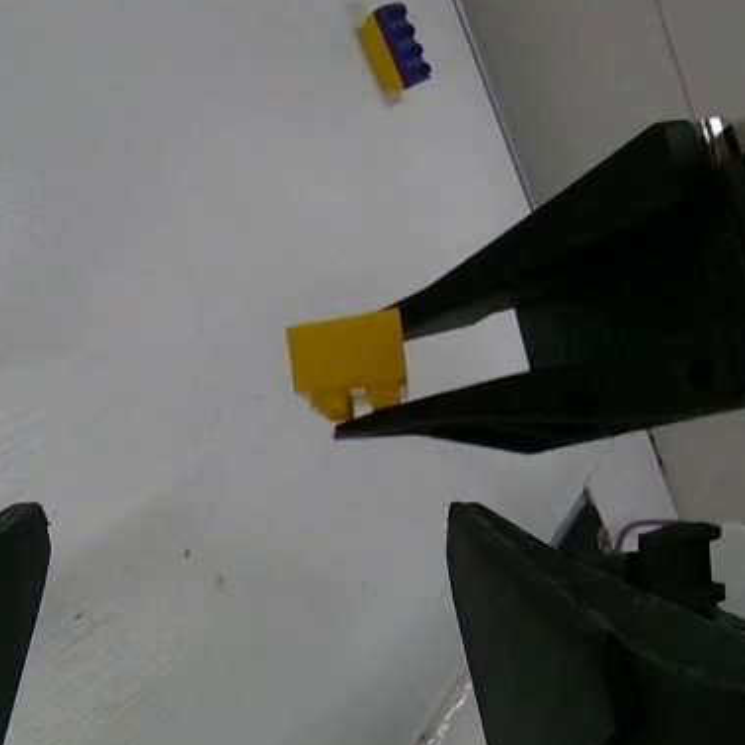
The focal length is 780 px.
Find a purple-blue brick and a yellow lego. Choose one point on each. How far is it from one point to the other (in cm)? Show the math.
Purple-blue brick: pixel (392, 16), depth ≈ 60.0 cm
Yellow lego: pixel (342, 358), depth ≈ 21.7 cm
Gap across the image ≈ 31.4 cm
Depth gap = 60.0 - 21.7 = 38.3 cm
Total distance = √(gap across the image² + depth gap²) = √(31.4² + 38.3²) = 49.5 cm
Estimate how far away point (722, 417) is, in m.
0.845
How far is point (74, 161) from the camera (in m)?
0.397
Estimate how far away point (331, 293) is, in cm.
53.0
